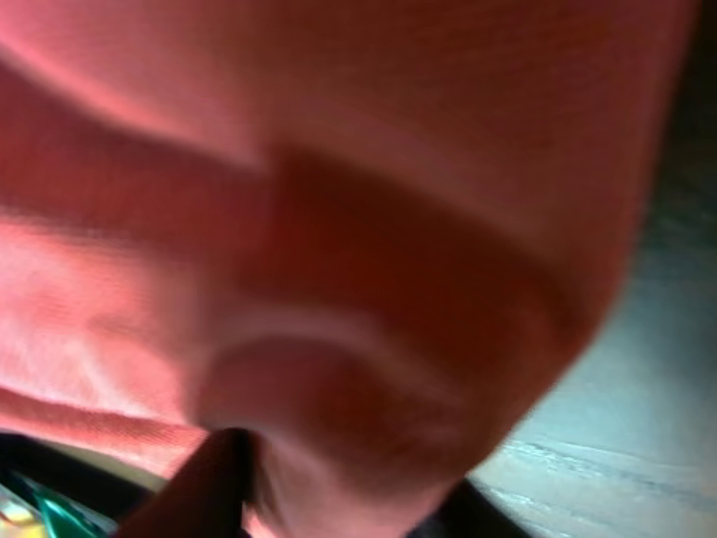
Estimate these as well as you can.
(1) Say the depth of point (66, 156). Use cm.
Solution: 7.5 cm
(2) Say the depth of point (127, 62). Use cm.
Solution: 5.9 cm
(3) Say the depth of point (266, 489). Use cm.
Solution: 8.5 cm
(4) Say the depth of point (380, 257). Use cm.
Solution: 6.5 cm
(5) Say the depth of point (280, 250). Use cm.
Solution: 6.8 cm
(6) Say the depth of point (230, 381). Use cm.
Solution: 8.3 cm
